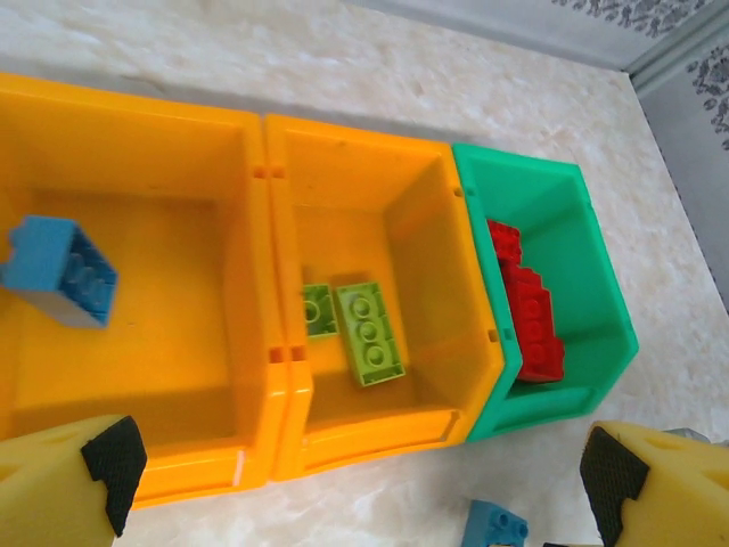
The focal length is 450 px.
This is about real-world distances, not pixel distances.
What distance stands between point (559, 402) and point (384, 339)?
128mm

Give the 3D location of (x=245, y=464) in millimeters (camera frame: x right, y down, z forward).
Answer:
(-51, 85, 204)

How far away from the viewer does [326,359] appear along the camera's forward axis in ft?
0.915

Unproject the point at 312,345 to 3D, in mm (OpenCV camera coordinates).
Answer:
(-27, 42, 278)

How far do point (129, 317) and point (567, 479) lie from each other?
1.068 feet

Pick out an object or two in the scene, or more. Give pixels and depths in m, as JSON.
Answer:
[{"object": "blue lego", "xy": [64, 271], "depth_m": 0.182}, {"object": "green container", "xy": [548, 194], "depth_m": 0.342}]

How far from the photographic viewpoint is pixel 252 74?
12.99 inches

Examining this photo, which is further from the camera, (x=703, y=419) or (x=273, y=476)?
(x=703, y=419)

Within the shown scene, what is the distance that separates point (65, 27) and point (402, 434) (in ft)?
1.060

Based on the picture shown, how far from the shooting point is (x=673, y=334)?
0.454 metres

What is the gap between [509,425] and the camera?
0.936ft

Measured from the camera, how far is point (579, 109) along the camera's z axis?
0.516m

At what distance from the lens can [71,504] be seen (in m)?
0.073

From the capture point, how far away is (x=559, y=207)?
33.8 cm

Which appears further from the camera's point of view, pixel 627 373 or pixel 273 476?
pixel 627 373

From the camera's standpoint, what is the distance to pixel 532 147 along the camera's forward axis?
1.482ft

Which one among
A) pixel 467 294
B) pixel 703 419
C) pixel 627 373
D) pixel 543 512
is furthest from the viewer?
pixel 703 419

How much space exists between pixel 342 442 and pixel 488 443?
0.137 metres
